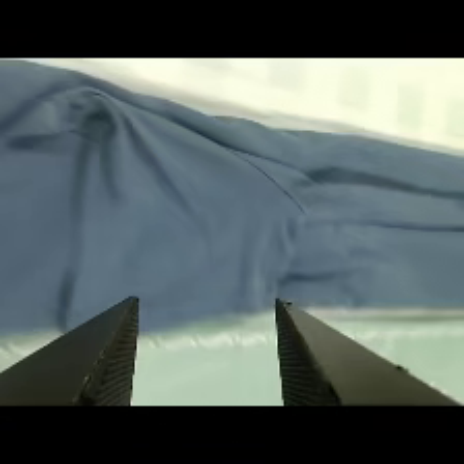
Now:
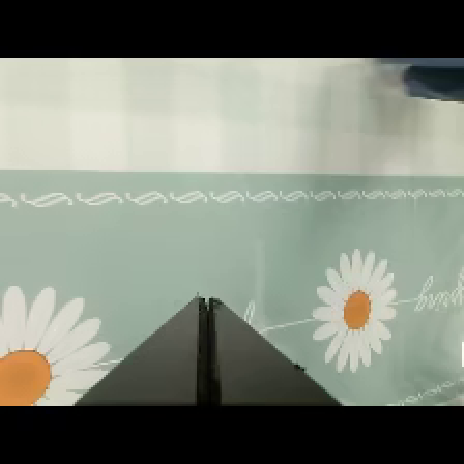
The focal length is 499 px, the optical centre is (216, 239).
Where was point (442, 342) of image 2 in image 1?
out of view
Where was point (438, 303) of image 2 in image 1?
out of view
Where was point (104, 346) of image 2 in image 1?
out of view
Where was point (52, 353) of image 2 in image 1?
out of view
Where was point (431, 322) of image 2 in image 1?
out of view
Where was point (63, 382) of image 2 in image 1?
out of view
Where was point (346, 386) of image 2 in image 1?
out of view
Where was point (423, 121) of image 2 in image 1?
out of view
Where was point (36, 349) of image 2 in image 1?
out of view
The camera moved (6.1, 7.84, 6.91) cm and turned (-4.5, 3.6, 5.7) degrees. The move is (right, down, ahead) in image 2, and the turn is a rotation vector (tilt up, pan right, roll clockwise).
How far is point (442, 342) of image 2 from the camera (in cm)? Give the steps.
In image 1: out of view, so can't triangulate
Depth by eye ≈ 56.7 cm
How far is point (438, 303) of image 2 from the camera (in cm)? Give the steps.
In image 1: out of view, so can't triangulate
Depth by eye ≈ 55.7 cm
